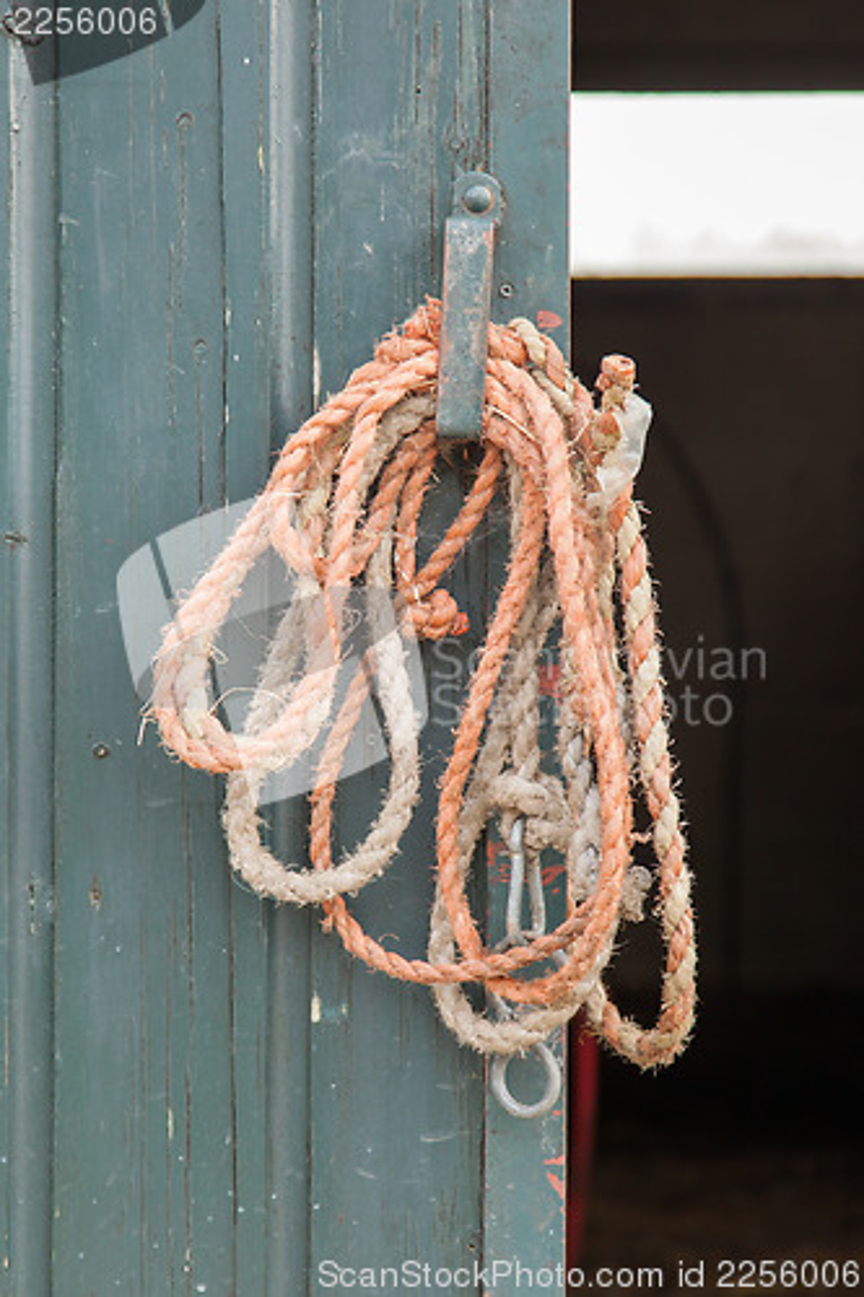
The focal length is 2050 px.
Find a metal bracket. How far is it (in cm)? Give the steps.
Position in the image: (468, 304)
Edge pixels: (457, 437), (476, 172)
Size in pixels = sqrt((476 - 457)^2 + (437 - 172)^2) = 266 px
True size ≈ 14.9 cm
Distance = focal length * true size / size in pixels = 2050 * 14.9 / 266 = 114.8 cm
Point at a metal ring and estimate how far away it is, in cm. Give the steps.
Position in the image: (517, 1103)
Edge pixels: (496, 1098), (559, 1070)
Size in pixels = sqrt((559 - 496)^2 + (1098 - 1070)^2) = 69 px
True size ≈ 4.0 cm
Distance = focal length * true size / size in pixels = 2050 * 4.0 / 69 = 118.8 cm
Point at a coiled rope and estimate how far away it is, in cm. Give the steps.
Position in the image: (496, 732)
Edge pixels: (382, 343), (548, 1033)
Size in pixels = sqrt((548 - 382)^2 + (1033 - 343)^2) = 710 px
True size ≈ 39.8 cm
Distance = focal length * true size / size in pixels = 2050 * 39.8 / 710 = 114.9 cm
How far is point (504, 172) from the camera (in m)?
1.202
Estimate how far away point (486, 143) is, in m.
1.203
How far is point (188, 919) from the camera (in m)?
1.227
